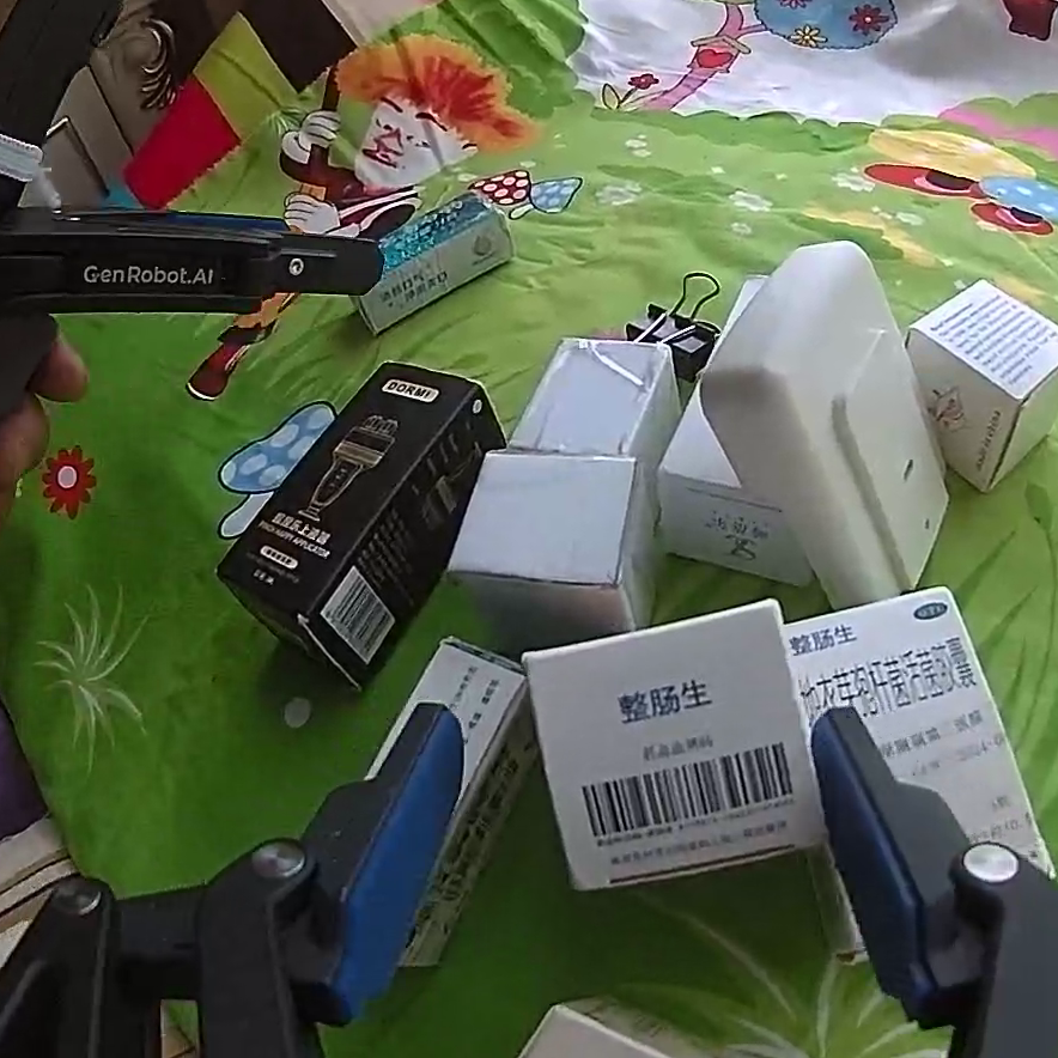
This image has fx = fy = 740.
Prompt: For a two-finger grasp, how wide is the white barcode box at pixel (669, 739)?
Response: 0.039 m

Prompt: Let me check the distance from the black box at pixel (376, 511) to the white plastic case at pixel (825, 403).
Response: 0.110 m

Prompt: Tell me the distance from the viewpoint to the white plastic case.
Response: 0.151 m

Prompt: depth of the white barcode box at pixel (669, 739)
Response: 0.104 m

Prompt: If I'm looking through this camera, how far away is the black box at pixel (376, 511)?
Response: 0.175 m

